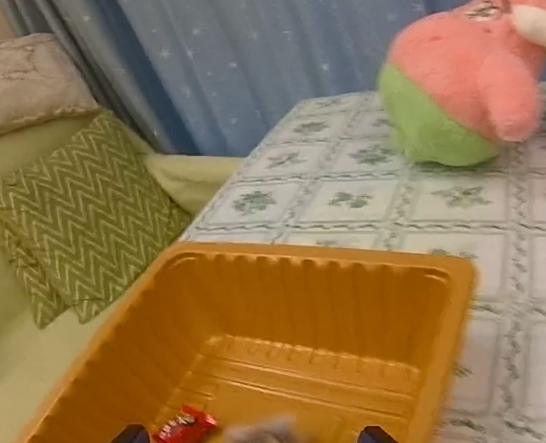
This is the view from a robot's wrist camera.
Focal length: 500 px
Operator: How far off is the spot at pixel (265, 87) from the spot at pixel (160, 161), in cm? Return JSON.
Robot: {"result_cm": 34.1}
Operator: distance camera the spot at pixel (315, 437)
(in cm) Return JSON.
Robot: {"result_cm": 26.8}
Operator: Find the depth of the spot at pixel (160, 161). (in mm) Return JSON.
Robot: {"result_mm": 1252}
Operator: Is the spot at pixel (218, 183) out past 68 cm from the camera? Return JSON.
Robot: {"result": true}
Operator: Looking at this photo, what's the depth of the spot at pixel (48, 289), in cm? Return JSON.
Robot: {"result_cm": 109.9}
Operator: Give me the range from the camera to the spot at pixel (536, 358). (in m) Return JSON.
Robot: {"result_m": 0.262}
